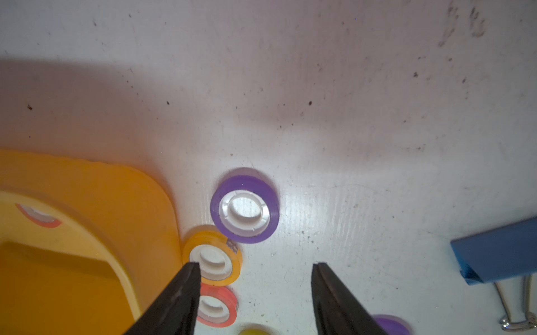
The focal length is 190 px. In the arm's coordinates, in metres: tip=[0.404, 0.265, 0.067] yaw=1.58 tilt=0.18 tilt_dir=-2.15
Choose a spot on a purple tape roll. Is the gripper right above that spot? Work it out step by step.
Purple tape roll: at (243, 229)
Spot straight below the gripper: (273, 215)
Error right in the image ≈ -0.024 m
Error up in the image ≈ -0.018 m
Image right, in the arm's axes = (cos(yaw), sin(yaw)) = (cos(1.58), sin(1.58)) = (-0.009, 1.000)
Image up, in the arm's axes = (-sin(yaw), cos(yaw)) = (-1.000, -0.009)
Move = error right * image right + error up * image up = -0.024 * (-0.009, 1.000) + (-0.018) * (-1.000, -0.009) = (0.018, -0.024) m
Target = tip + move = (0.404, 0.265) + (0.018, -0.024) = (0.422, 0.241) m
Length of the move = sqrt(0.018^2 + (-0.024)^2) = 0.030 m
Lined up (within 0.02 m)? 0.030 >= 0.02, so no
